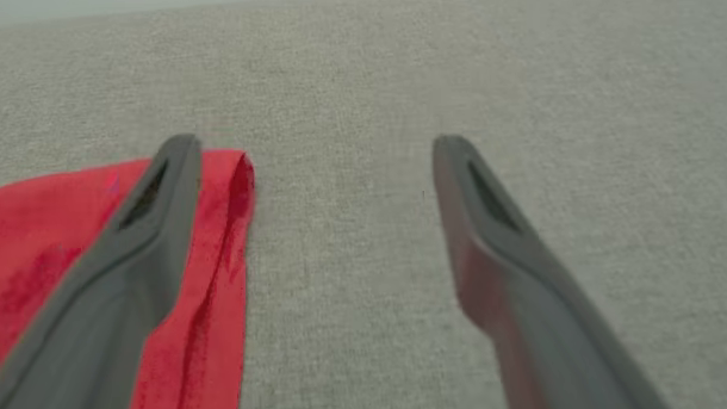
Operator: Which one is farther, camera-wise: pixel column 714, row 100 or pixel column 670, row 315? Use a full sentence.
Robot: Of pixel column 714, row 100 and pixel column 670, row 315, the one with the larger depth is pixel column 714, row 100.
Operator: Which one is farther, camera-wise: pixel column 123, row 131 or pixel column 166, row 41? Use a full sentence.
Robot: Of pixel column 123, row 131 and pixel column 166, row 41, the one with the larger depth is pixel column 166, row 41.
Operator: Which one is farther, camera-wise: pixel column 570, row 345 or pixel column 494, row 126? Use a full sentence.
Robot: Of pixel column 570, row 345 and pixel column 494, row 126, the one with the larger depth is pixel column 494, row 126.
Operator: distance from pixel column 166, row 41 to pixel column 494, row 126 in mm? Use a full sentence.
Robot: A string stretched from pixel column 166, row 41 to pixel column 494, row 126 would measure 206 millimetres.
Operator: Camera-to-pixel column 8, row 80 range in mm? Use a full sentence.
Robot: From the lens, pixel column 8, row 80 is about 315 millimetres away.
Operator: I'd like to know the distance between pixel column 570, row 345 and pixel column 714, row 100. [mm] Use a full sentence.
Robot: The 3D distance between pixel column 570, row 345 and pixel column 714, row 100 comes to 270 millimetres.
